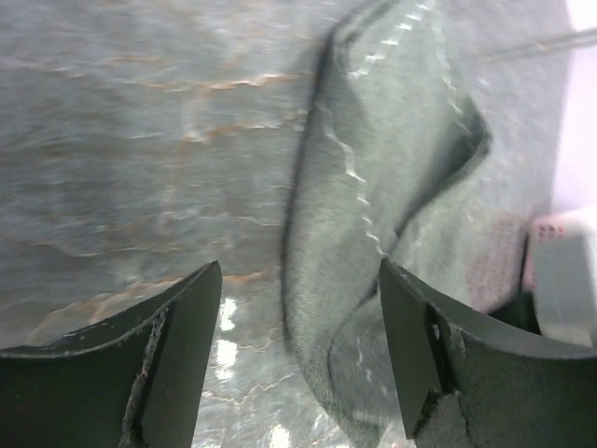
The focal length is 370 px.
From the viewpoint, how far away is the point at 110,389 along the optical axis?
0.214 feet

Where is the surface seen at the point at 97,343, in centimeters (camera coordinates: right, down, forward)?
(-4.0, 2.3, 7.1)

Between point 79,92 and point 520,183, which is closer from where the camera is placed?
point 79,92

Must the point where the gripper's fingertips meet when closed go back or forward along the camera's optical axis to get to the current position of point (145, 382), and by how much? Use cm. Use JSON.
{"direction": "back", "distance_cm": 7.0}

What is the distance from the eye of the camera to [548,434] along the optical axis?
0.05 meters

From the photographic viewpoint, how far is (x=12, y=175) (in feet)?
0.37

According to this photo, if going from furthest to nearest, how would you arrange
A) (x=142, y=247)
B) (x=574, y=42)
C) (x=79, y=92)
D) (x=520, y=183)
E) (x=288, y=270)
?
(x=574, y=42) > (x=520, y=183) > (x=288, y=270) > (x=142, y=247) > (x=79, y=92)

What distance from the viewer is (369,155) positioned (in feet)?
0.81

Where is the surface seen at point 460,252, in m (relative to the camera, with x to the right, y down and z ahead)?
(0.170, 0.029, 0.396)

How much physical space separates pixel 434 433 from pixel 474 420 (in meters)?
0.02

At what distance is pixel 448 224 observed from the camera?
14.23 inches

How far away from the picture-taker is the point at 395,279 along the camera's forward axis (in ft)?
0.41

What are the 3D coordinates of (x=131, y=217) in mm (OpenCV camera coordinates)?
(-67, -3, 141)

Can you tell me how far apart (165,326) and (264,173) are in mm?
111

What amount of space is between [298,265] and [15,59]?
149 millimetres

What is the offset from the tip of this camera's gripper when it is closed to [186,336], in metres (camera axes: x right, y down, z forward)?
(-0.033, 0.014, -0.043)

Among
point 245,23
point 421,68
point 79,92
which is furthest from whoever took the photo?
point 421,68

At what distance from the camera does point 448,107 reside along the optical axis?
1.068ft

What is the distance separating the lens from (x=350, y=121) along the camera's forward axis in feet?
0.73

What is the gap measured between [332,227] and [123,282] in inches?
4.84

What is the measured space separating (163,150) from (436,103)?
247 millimetres

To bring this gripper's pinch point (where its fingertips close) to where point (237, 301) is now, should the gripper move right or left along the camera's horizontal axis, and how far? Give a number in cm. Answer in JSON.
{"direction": "left", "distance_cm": 3.2}

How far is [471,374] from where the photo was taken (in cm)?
6.8

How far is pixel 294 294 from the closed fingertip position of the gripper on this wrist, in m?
0.06

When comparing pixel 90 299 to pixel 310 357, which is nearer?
pixel 90 299

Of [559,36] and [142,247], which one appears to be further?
[559,36]

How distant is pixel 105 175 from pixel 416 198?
241 millimetres
